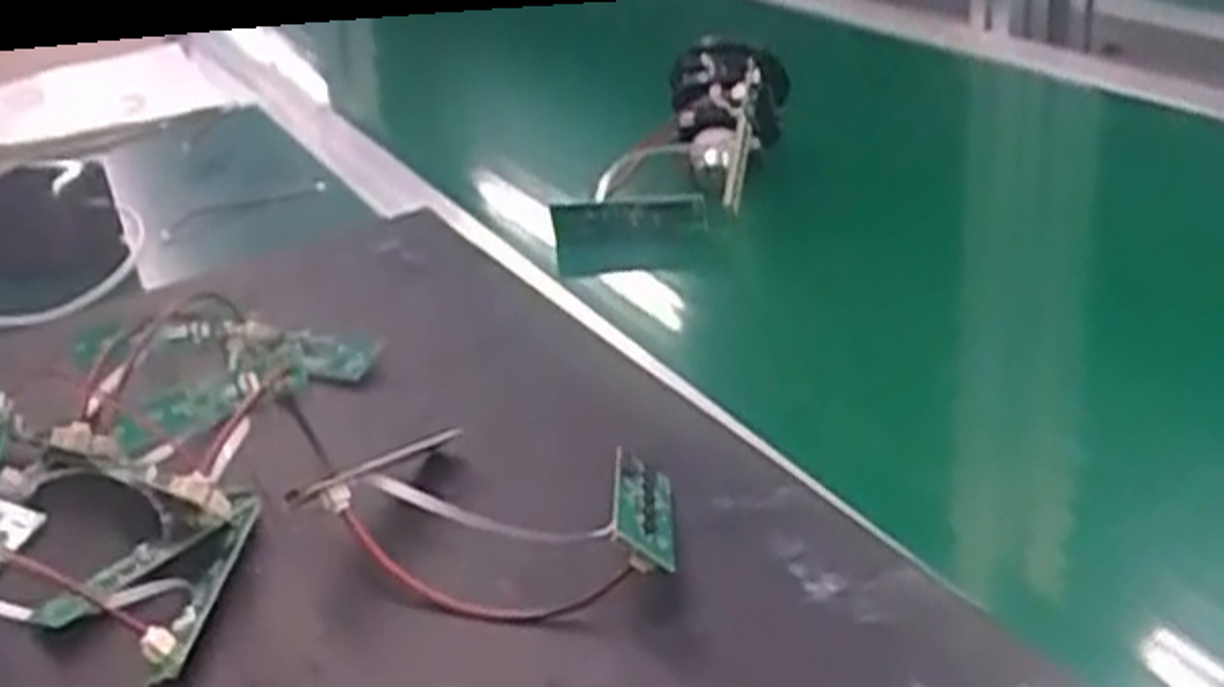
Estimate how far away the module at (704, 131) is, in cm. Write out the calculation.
Endpoints: (767, 50), (568, 278)
Actual span ≈ 16.2 cm
Apparent span = √((767 - 568)² + (278 - 50)²) = 303 px
Focal length ≈ 1280 px
Depth = focal length × actual span / apparent span = 1280 × 16.2 / 303 = 68.4 cm
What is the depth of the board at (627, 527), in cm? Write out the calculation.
Endpoints: (284, 497), (675, 539)
Actual span ≈ 13.0 cm
Apparent span = √((675 - 284)² + (539 - 497)²) = 393 px
Depth = focal length × actual span / apparent span = 1280 × 13.0 / 393 = 42.3 cm
